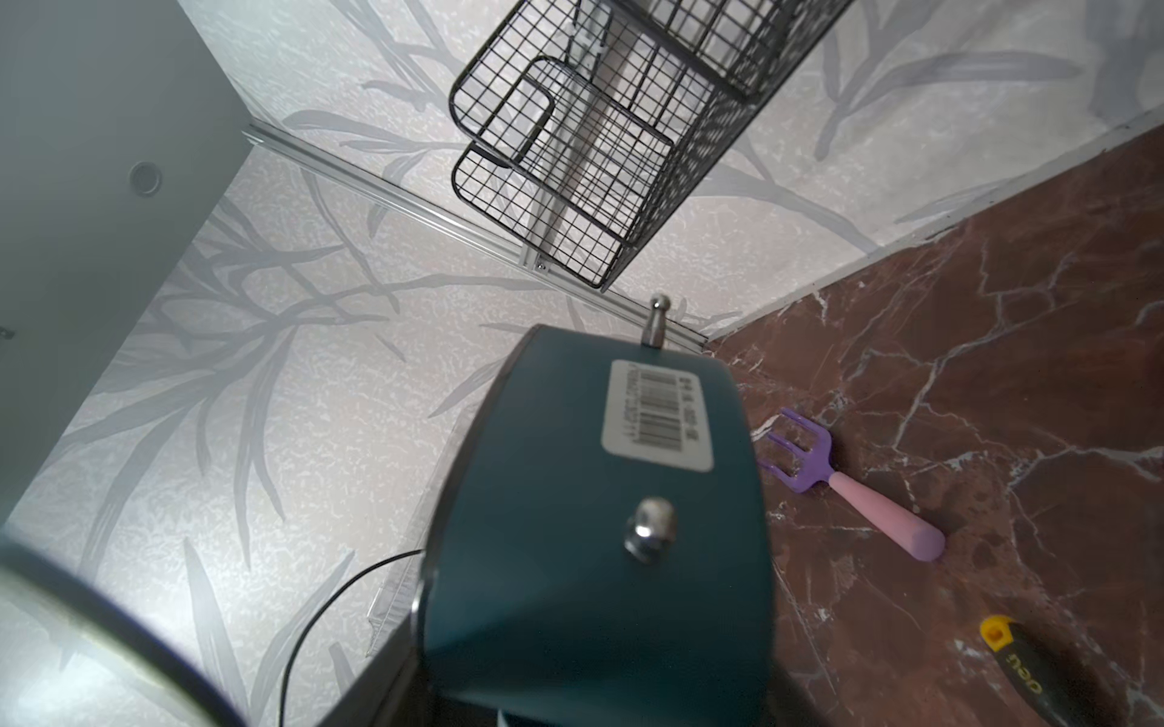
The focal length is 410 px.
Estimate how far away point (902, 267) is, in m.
0.431
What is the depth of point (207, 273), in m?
0.711
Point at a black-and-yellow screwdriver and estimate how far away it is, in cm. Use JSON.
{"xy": [1028, 670], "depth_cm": 22.3}
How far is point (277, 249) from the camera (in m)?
0.742
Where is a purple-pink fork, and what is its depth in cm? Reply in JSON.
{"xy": [923, 541], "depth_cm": 29.8}
